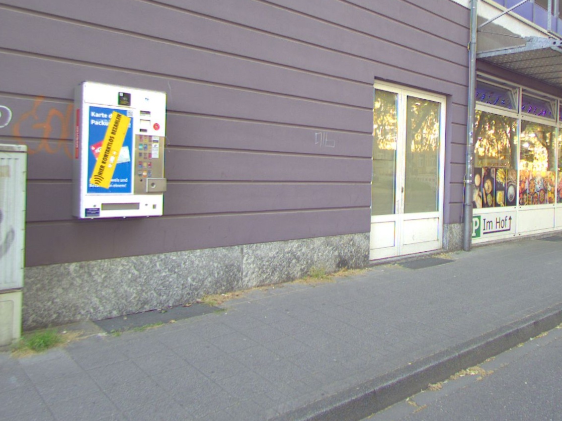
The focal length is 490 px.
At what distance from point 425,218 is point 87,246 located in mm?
5057

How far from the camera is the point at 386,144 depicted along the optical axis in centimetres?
687

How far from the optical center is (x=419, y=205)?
24.5 feet

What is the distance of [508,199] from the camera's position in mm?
9174

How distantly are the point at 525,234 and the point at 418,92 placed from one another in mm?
4274

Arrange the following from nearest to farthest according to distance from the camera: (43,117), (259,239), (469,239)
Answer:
(43,117) → (259,239) → (469,239)

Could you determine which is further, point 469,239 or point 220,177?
point 469,239

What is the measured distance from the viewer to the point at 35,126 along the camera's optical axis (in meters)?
3.88

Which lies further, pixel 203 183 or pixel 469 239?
pixel 469 239

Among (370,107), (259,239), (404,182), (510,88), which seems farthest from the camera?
(510,88)

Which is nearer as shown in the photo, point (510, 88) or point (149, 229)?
point (149, 229)

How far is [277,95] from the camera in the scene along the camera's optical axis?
534 cm

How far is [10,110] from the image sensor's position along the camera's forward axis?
149 inches

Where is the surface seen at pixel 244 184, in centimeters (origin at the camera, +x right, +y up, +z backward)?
(-37, 27, -517)

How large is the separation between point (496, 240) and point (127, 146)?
7.06 metres

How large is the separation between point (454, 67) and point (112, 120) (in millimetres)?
5637

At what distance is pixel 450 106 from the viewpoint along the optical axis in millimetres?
7653

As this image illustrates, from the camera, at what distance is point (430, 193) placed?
7.61 meters

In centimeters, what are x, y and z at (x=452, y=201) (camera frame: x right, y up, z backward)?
(277, 13, -777)

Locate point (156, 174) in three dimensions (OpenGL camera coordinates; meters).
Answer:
(-1.05, 0.30, -4.25)

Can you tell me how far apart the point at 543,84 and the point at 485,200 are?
123 inches

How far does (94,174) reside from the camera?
3947 mm

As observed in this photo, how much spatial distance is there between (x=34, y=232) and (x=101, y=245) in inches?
20.5
